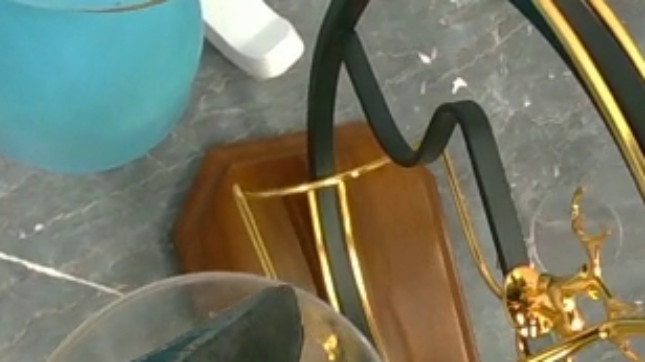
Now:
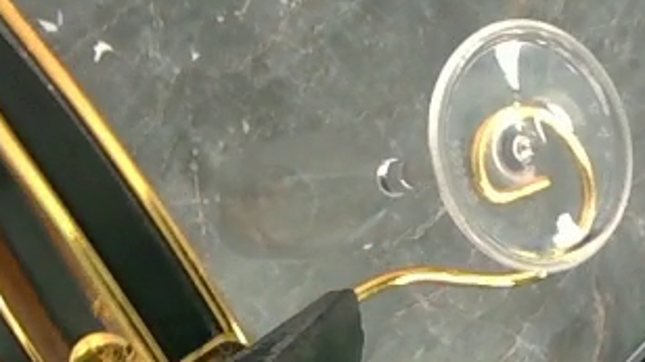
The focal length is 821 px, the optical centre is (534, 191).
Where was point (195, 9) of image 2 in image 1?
[534, 65]
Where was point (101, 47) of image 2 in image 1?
[458, 82]
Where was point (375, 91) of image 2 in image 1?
out of view
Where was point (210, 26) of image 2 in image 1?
[543, 80]
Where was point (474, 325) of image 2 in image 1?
out of view
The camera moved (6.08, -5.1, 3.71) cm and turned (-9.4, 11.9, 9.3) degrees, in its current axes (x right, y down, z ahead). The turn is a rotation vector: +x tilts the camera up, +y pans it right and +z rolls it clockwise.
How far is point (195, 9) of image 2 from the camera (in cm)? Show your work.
In image 1: (534, 65)
Lens distortion: small
With the camera's turn undone = (534, 65) rotated by (9.4, -11.9, -9.3) degrees = (324, -66)
Parallax in x = 324 - 195 = 129 px
Pixels from centre = 324 - 534 = -210 px
Depth = (focal length * move right - pixels from centre * move ahead) / parallax = (821 * 6.08 - (-210) * 3.71) / 129 = (4991.68 - (-779.1)) / 129 = 5770.78 / 129 = 44.7 cm
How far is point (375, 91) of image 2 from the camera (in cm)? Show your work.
In image 1: out of view, so can't triangulate
Estimated depth ~ 50.5 cm
